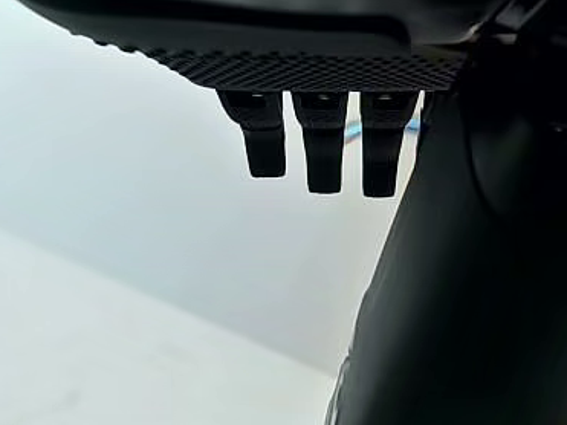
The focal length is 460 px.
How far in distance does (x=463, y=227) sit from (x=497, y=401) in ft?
0.10

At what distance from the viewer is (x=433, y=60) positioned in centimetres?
6.6

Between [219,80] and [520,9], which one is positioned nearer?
[520,9]

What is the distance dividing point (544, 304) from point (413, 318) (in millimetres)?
21

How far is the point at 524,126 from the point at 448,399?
0.160 ft

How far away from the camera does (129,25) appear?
6.6cm

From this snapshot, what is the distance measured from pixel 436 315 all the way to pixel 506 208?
2.2 centimetres

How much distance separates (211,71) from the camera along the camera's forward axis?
8.3 cm

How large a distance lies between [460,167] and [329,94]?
0.143 ft

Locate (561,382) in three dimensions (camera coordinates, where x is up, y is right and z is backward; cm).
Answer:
(-2.6, 4.3, -6.8)

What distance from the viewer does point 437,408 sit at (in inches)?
3.16

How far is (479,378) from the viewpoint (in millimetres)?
74

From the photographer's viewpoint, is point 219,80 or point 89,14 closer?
point 89,14

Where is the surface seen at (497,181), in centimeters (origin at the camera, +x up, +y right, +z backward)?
(0.4, 2.9, -5.9)

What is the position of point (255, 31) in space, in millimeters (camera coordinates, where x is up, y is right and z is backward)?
(25, -4, -63)

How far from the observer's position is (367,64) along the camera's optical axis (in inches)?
2.84

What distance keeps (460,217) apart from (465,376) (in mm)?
28

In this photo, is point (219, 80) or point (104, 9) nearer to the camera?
point (104, 9)

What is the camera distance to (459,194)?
0.07 metres

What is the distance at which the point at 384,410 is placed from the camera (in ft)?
0.29

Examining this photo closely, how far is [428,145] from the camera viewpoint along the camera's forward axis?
0.07 m
